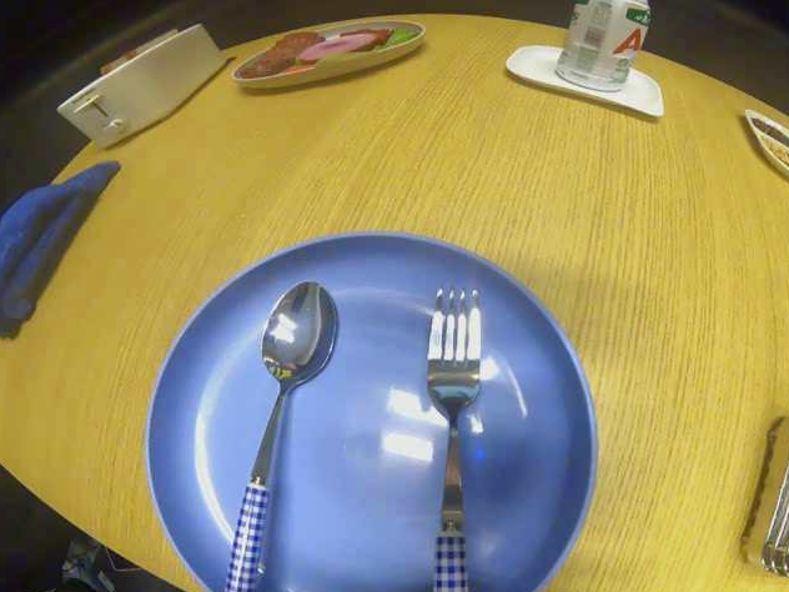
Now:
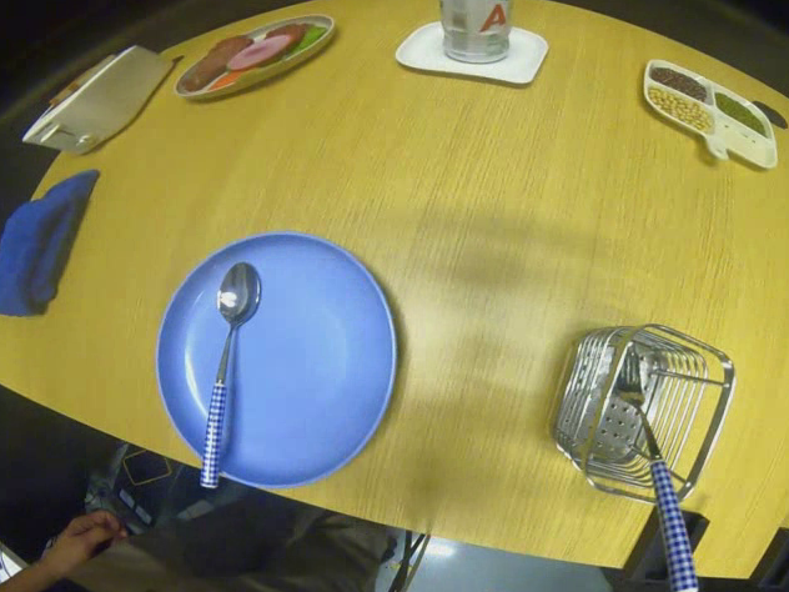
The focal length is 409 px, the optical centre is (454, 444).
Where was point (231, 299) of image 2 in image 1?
[288, 339]
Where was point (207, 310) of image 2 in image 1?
[242, 357]
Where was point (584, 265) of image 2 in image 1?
[769, 335]
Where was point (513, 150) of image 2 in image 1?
[669, 187]
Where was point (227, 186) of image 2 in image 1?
[287, 183]
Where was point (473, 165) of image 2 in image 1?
[632, 197]
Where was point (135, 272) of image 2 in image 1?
[134, 292]
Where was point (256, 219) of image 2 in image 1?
[330, 226]
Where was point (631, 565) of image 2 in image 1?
out of view
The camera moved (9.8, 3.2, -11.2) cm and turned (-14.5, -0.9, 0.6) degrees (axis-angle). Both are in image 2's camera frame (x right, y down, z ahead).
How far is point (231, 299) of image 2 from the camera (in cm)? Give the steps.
In image 1: (288, 339)
Lens distortion: too large to triangulate
Depth: about 26.8 cm
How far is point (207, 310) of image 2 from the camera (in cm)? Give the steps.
In image 1: (242, 357)
Lens distortion: too large to triangulate
Depth: about 27.6 cm
